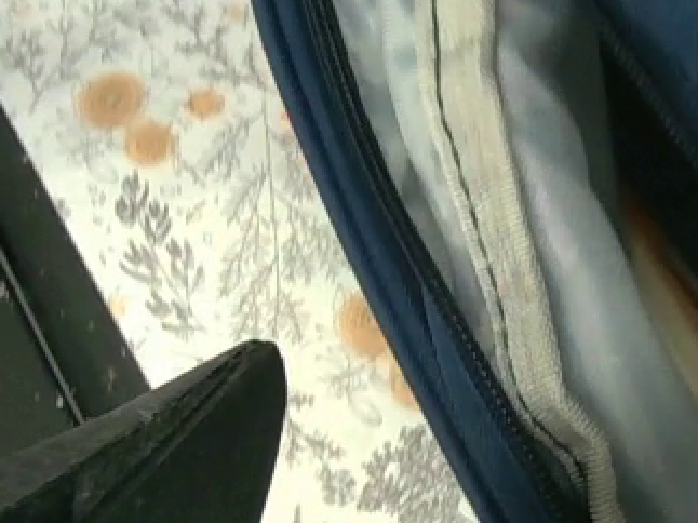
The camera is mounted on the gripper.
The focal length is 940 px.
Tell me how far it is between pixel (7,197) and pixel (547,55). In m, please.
0.478 m.
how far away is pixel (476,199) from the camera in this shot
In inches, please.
5.8 in.
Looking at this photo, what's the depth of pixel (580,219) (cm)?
14.5 cm.
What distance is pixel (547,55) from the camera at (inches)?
6.0 in.
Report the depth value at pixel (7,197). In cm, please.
57.6 cm.
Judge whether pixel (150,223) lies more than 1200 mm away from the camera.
No.
